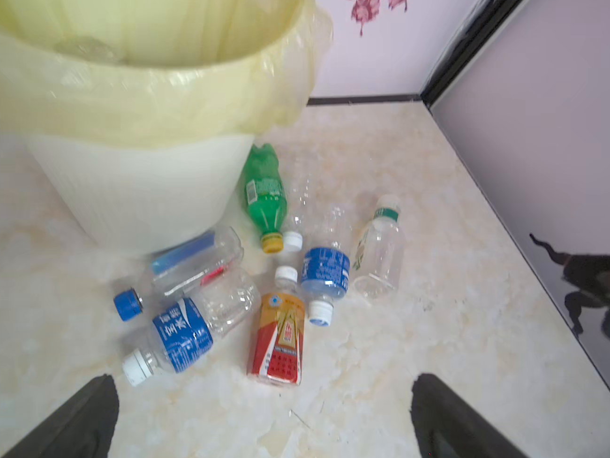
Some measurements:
<question>Would the blue-labelled bottle @ (326, 263) make it through a 3.1 centimeters-wide passage?</question>
<answer>No</answer>
<question>For this image, determine the depth of the blue-labelled bottle @ (326, 263).</question>
<answer>Approx. 41.9 centimeters</answer>
